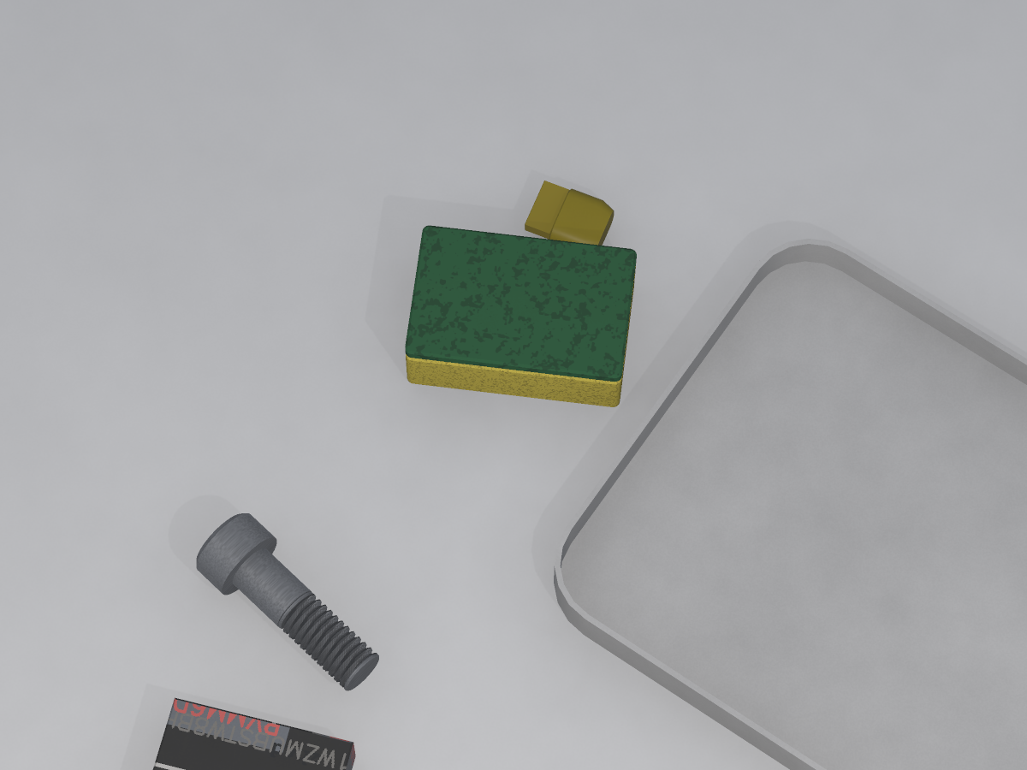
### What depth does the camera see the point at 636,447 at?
Roughly 1.43 metres.

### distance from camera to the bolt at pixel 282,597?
Roughly 1.39 metres.

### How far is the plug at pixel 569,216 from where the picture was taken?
Roughly 1.47 metres.

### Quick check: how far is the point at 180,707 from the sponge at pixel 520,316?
Roughly 0.21 metres.

